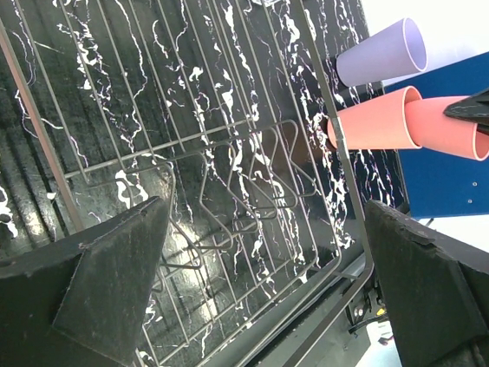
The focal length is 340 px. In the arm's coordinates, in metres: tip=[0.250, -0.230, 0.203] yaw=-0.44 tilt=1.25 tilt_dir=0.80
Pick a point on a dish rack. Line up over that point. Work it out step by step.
Dish rack: at (186, 127)
Spot straight below the gripper: (105, 223)
Gap right in the picture ≈ 0.068 m
Gap up in the picture ≈ 0.102 m
Picture right, in the arm's axes = (cos(yaw), sin(yaw)) = (cos(-0.44), sin(-0.44)) = (0.905, -0.426)
Picture up, in the arm's axes = (-sin(yaw), cos(yaw)) = (0.426, 0.905)
Move = gap right · picture right + gap up · picture up = 0.068 · (0.905, -0.426) + 0.102 · (0.426, 0.905) = (0.105, 0.063) m
Target = tip + move = (0.250, -0.230) + (0.105, 0.063) = (0.355, -0.167) m
Distance to move = √(0.105² + 0.063²) = 0.122 m
Already lined up (within 0.02 m)? 0.122 ≥ 0.02, so no
